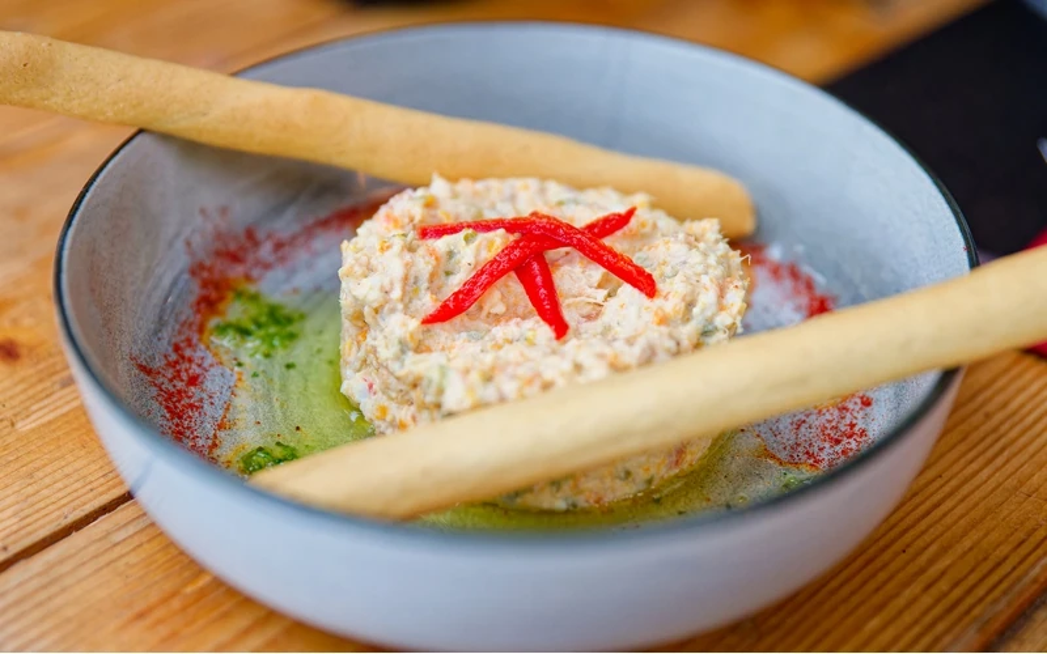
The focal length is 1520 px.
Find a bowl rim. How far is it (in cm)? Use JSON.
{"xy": [504, 536], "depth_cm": 26.7}
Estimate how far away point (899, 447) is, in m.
0.288
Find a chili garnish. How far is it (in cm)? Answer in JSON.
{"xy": [535, 262], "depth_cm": 34.9}
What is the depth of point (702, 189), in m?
0.410
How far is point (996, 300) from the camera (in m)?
0.309
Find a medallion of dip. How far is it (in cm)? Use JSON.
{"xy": [512, 322], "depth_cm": 34.3}
